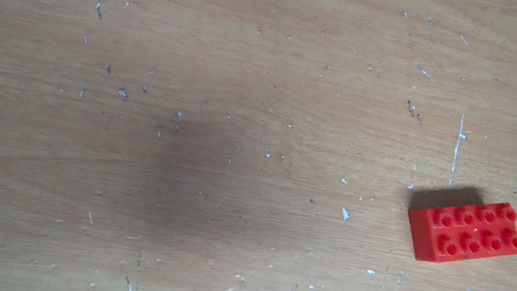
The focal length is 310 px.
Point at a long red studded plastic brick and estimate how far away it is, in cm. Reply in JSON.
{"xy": [457, 233], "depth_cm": 20.0}
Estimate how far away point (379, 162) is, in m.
0.22
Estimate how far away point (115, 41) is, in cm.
20.7
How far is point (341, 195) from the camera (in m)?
0.21
